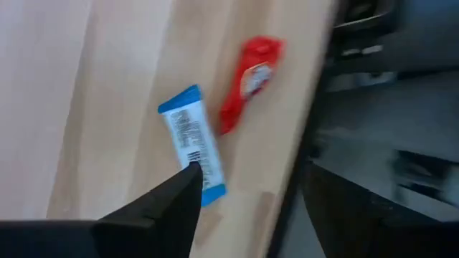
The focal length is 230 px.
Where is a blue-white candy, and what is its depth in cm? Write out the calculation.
Pixel: (191, 155)
Endpoints: (176, 95), (219, 196)
Size in the image = √((219 - 176)² + (196 - 95)²) = 110 px
Physical size ≈ 9.3 cm
Depth = focal length × physical size / size in the image = 230 × 9.3 / 110 = 19.4 cm
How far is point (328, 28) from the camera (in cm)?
22.2
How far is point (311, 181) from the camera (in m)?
0.093
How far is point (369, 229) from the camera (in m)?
0.061
